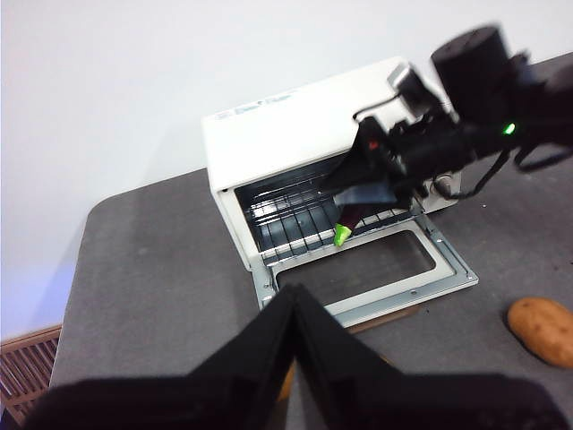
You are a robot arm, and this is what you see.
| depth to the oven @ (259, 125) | 617 mm |
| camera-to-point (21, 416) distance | 1230 mm |
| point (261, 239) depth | 681 mm |
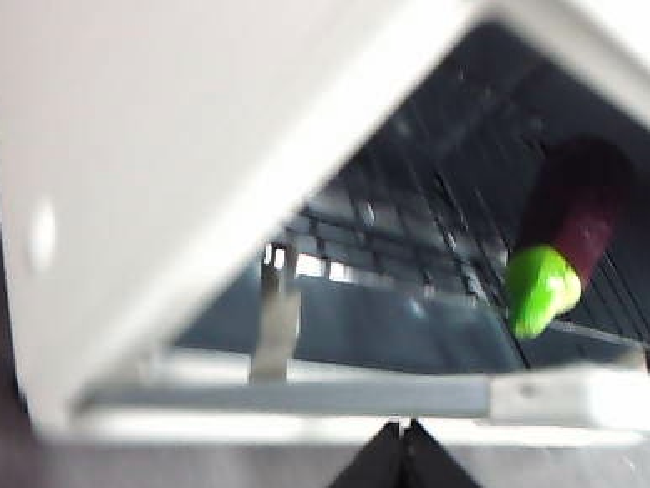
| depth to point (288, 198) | 160 mm |
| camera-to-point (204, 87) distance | 171 mm |
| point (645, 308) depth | 372 mm |
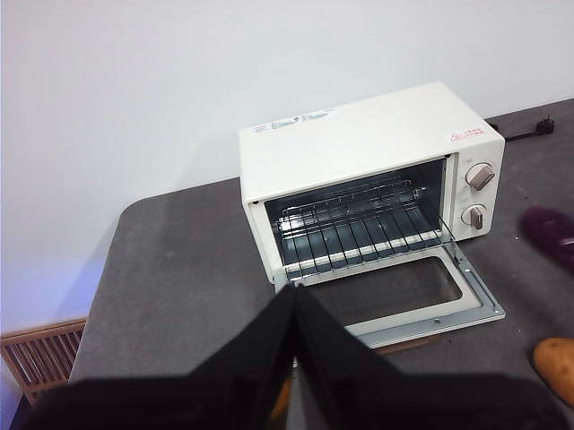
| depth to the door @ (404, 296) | 626 mm |
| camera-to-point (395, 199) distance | 735 mm |
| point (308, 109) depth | 891 mm |
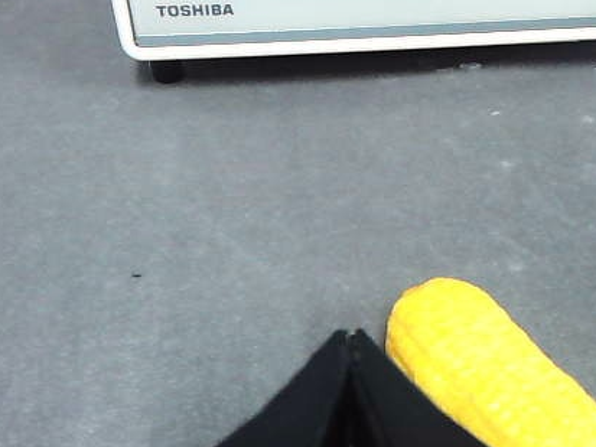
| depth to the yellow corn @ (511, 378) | 192 mm |
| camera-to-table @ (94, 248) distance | 303 mm |
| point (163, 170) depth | 348 mm |
